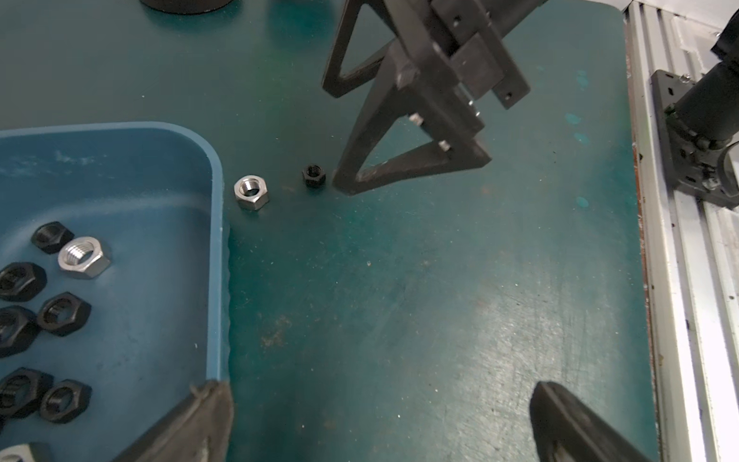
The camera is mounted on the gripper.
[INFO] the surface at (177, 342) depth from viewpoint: 20.2cm.
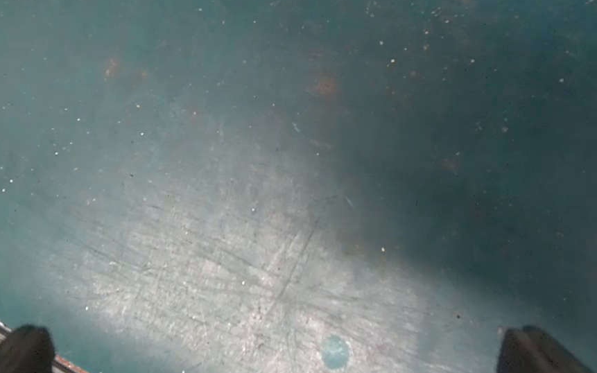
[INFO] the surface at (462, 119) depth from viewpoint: 17.6cm.
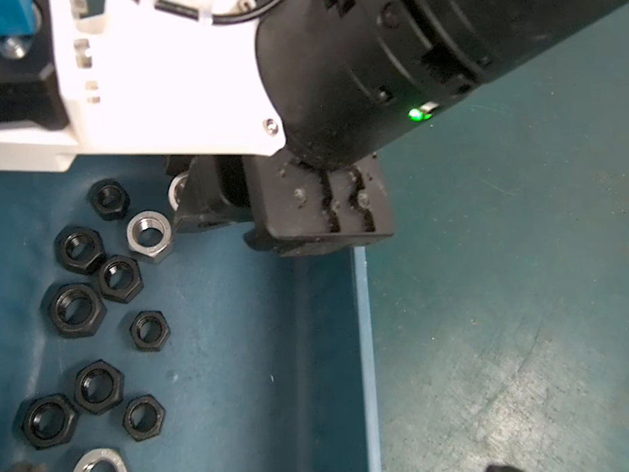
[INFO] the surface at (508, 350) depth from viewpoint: 27.4cm.
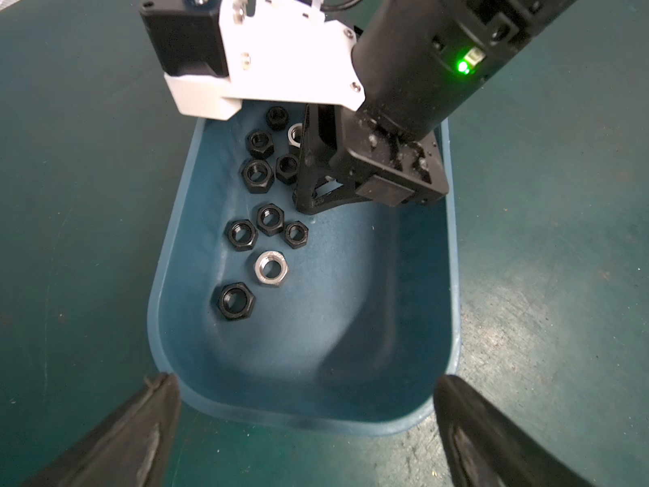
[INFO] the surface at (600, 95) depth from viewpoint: 30.2cm.
